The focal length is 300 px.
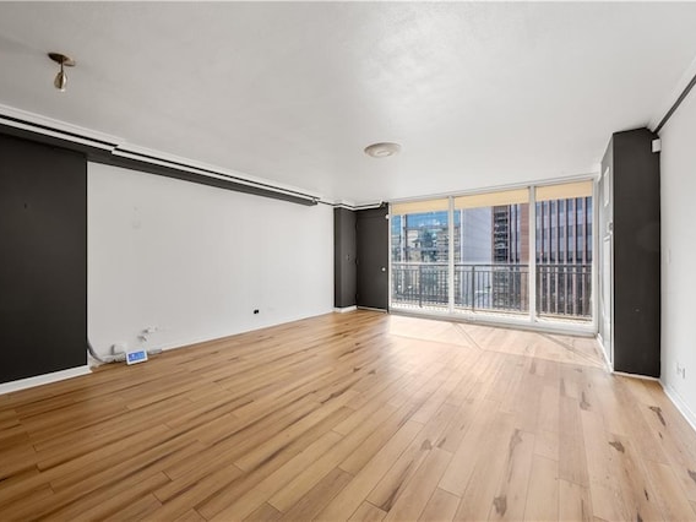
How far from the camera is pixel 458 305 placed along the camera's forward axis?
21.0 feet

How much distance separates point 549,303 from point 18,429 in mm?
6902

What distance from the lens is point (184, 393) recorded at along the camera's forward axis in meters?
2.70

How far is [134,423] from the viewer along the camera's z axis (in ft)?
7.25

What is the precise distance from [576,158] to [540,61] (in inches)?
106

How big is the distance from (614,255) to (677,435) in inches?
68.0

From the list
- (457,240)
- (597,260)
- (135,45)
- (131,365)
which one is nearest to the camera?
(135,45)

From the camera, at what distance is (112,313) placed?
3.47 metres

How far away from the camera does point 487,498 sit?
1.55 meters

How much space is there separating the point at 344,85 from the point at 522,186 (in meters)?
4.39

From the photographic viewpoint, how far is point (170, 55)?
6.19ft

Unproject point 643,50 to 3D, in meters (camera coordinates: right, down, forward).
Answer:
(1.83, -1.30, 1.95)

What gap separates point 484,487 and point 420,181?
14.4ft

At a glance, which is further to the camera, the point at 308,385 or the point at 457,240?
the point at 457,240

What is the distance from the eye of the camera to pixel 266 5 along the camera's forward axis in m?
1.52

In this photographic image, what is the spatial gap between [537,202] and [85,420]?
21.3ft

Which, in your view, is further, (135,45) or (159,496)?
(135,45)

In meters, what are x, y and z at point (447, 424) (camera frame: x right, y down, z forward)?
(0.72, 1.19, 2.25)

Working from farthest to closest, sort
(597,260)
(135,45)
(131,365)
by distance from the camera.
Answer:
(597,260)
(131,365)
(135,45)

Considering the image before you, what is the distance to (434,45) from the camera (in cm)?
184

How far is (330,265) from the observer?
693 cm

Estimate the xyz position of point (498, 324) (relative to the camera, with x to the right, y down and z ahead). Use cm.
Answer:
(266, 112, 550)

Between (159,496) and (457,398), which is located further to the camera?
(457,398)
